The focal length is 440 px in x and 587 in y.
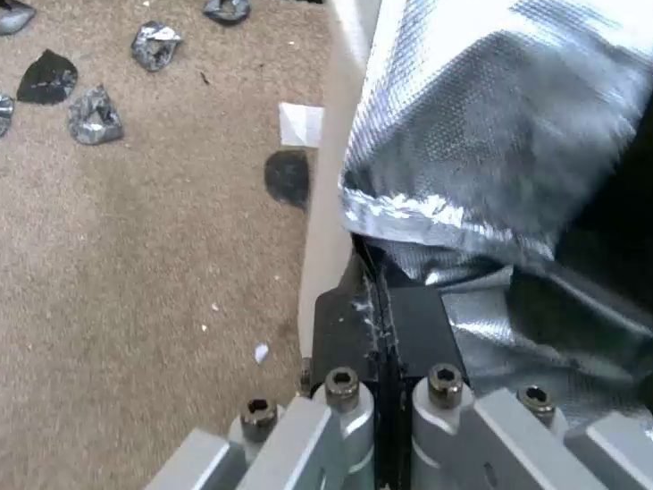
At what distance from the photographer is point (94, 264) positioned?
394 mm

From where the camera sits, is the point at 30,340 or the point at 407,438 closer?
the point at 407,438

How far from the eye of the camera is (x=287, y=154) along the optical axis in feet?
1.62

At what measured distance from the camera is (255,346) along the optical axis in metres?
0.39

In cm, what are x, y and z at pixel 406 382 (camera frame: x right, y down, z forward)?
(2.0, 2.5, 10.7)

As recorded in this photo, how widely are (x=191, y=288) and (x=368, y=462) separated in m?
0.33

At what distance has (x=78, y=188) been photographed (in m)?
0.42

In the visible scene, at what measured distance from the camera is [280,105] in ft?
1.71

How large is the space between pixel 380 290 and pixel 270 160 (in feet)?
1.20

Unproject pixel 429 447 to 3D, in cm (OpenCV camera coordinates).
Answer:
(2.4, 3.5, 10.0)

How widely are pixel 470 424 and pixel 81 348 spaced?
359mm

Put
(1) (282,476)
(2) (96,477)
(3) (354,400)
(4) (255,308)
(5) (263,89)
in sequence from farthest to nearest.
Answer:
1. (5) (263,89)
2. (4) (255,308)
3. (2) (96,477)
4. (3) (354,400)
5. (1) (282,476)

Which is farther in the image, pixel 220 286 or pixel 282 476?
pixel 220 286

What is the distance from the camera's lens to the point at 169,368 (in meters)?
0.37

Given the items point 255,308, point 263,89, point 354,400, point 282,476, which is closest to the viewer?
point 282,476

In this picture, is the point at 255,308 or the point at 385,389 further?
the point at 255,308

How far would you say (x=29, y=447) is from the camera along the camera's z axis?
0.33 meters

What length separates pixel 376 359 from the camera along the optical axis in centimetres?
11.4

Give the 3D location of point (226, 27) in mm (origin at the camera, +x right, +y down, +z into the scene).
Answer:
(-126, -207, 558)

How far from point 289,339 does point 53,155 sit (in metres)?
0.27

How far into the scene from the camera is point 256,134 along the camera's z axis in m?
0.50

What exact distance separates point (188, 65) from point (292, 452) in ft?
1.64

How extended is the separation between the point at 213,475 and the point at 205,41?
0.52 metres
